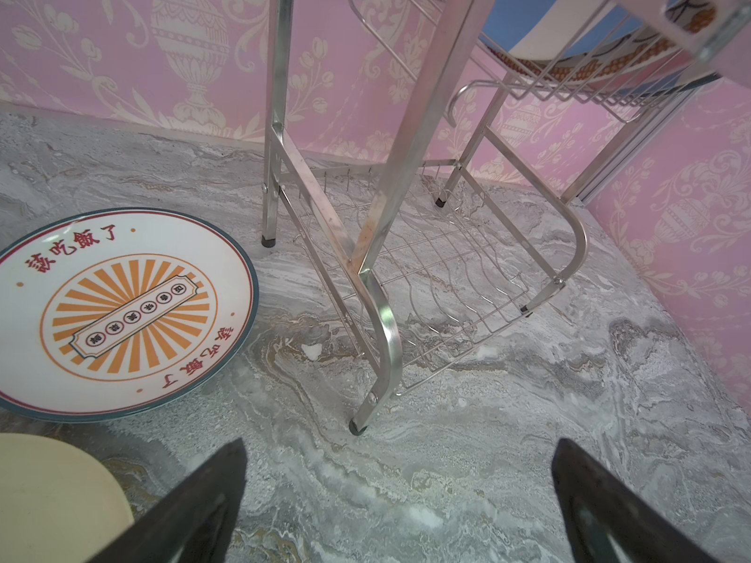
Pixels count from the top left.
To come in line with the gripper, the sunburst plate @ (98, 312) has to travel across the image to the right.
In the image, the sideways direction toward the cream plate @ (25, 488) for the gripper is left.
In image terms, the vertical direction the cream plate @ (25, 488) must move to reach the sunburst plate @ (98, 312) is up.
